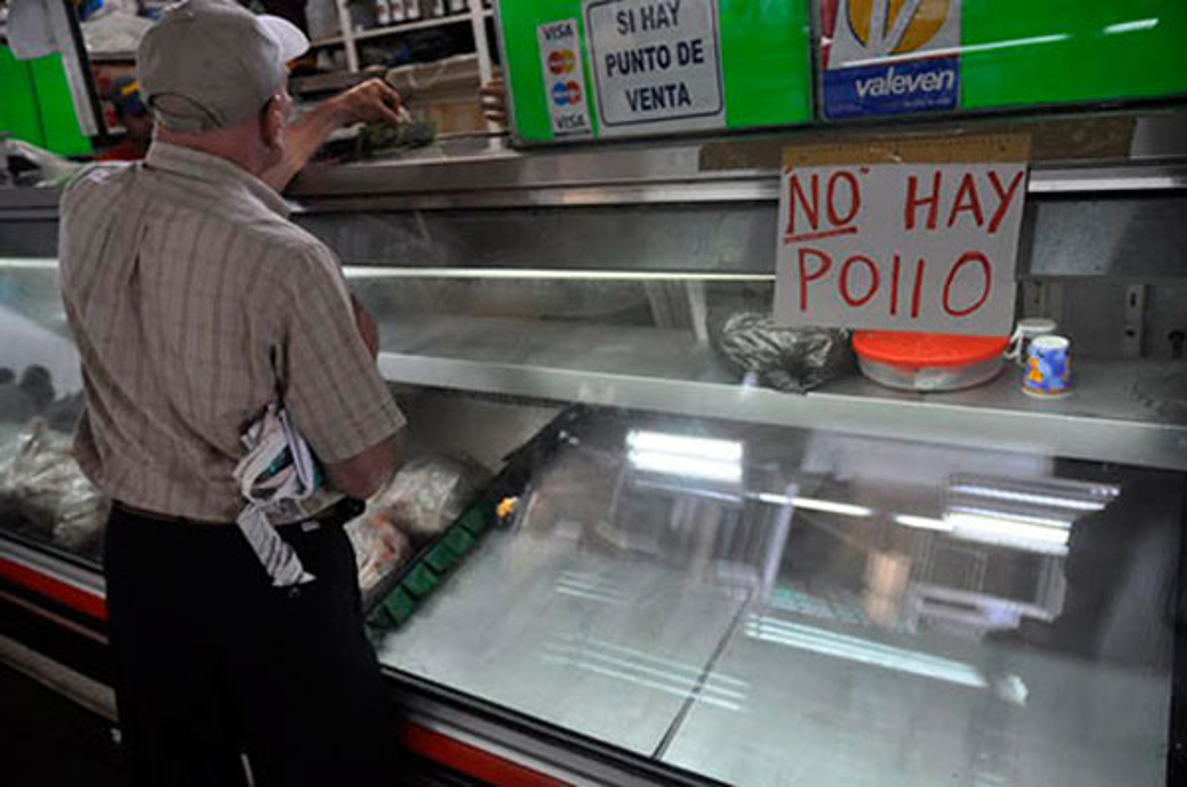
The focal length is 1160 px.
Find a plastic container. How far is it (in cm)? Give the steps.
Location: (928, 358)
Edges: (857, 356), (1004, 362)
Size in pixels = √((1004 − 857)² + (362 − 356)²) = 147 px
True size ≈ 23.5 cm
Depth = focal length × true size / size in pixels = 1160 × 23.5 / 147 = 185.4 cm
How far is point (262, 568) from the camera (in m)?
1.895
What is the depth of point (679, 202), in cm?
171.5
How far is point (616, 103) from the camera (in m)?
1.707
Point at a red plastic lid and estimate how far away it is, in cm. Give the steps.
Location: (926, 349)
Edges: (853, 347), (1004, 350)
Size in pixels = √((1004 − 853)² + (350 − 347)²) = 151 px
True size ≈ 24.3 cm
Depth = focal length × true size / size in pixels = 1160 × 24.3 / 151 = 186.7 cm
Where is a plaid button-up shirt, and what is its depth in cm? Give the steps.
Location: (202, 333)
Edges: (131, 167), (325, 499)
Size in pixels = √((325 − 131)² + (499 − 167)²) = 385 px
True size ≈ 57.9 cm
Depth = focal length × true size / size in pixels = 1160 × 57.9 / 385 = 174.5 cm
